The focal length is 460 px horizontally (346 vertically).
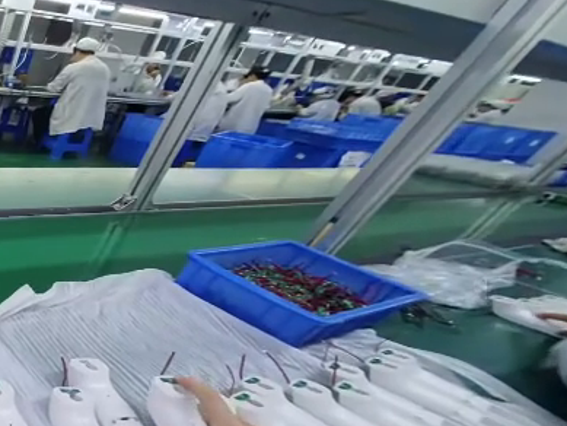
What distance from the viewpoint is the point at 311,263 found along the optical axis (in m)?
0.888

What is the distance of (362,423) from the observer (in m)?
0.549

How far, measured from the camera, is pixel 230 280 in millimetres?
681

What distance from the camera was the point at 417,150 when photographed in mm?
884

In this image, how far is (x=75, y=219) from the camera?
3.206 ft

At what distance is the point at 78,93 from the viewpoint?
4230mm

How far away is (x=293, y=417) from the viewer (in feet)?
1.661

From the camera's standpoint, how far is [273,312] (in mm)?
664
